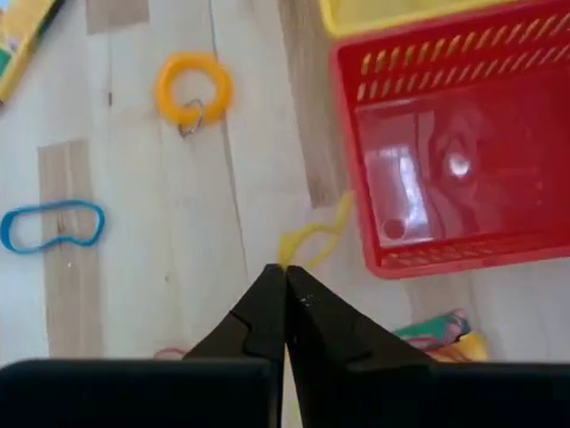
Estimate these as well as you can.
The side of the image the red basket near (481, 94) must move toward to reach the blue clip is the left.
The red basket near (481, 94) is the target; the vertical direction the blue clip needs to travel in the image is up.
